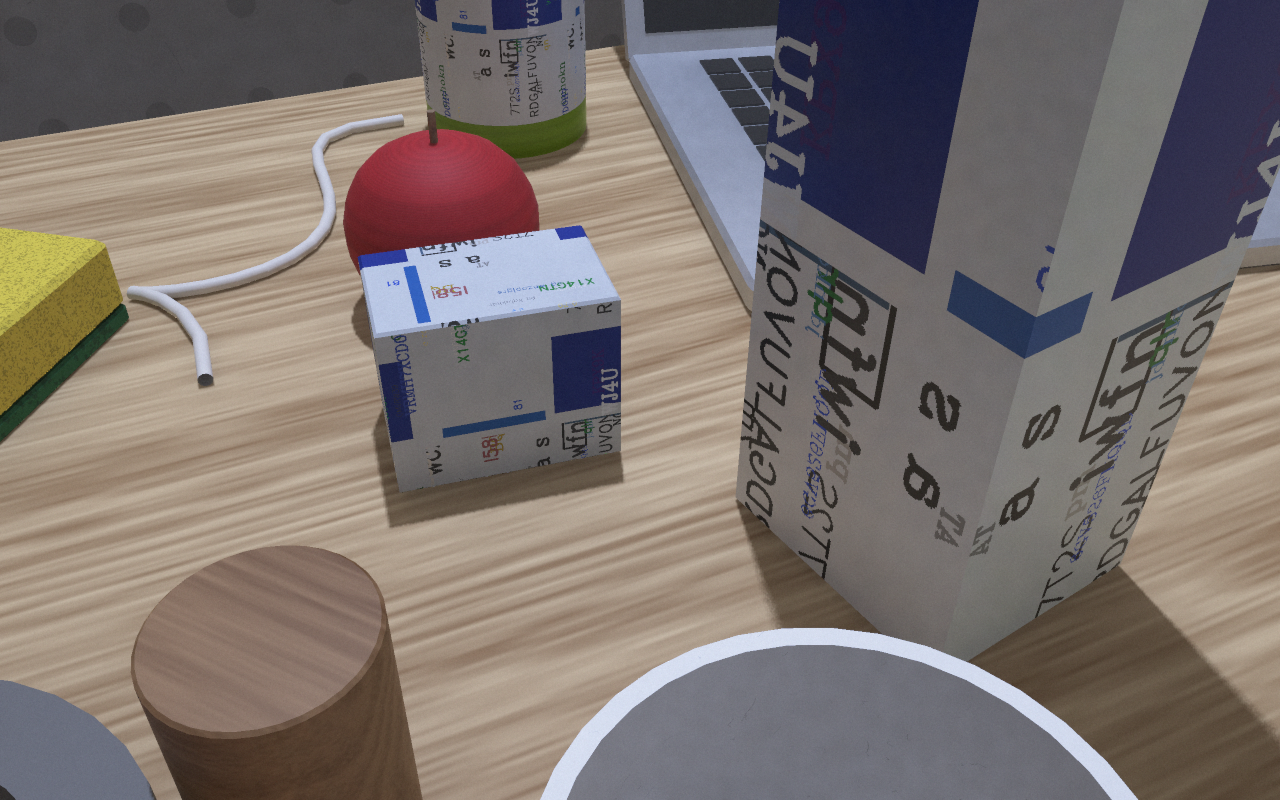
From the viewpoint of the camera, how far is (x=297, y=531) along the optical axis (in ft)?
0.96

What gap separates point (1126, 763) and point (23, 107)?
620mm

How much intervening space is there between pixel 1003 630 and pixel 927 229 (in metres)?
0.11

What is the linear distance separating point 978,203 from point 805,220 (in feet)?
0.16

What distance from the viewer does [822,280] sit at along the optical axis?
0.24 metres

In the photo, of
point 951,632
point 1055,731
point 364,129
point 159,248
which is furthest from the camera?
point 364,129

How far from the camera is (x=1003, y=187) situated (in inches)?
7.45

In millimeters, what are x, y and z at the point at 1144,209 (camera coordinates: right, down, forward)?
(89, -34, 195)

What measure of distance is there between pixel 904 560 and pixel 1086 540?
0.160ft

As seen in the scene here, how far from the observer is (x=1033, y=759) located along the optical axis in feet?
0.48

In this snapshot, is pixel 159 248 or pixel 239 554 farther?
pixel 159 248

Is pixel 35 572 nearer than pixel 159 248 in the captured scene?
Yes

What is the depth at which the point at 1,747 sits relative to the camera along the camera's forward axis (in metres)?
0.18

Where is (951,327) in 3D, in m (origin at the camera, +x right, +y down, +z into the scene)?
(0.059, -0.014, 0.211)

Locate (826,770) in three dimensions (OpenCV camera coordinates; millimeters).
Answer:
(29, 57, 169)

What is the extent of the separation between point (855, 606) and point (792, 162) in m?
0.11

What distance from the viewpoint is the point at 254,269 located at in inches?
15.23

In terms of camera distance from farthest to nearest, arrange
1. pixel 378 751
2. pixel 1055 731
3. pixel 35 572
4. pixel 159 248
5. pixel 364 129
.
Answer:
1. pixel 364 129
2. pixel 159 248
3. pixel 35 572
4. pixel 378 751
5. pixel 1055 731

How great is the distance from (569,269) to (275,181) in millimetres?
207

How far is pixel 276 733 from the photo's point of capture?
0.17 m

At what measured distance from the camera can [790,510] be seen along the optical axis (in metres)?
0.28

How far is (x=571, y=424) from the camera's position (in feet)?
1.01
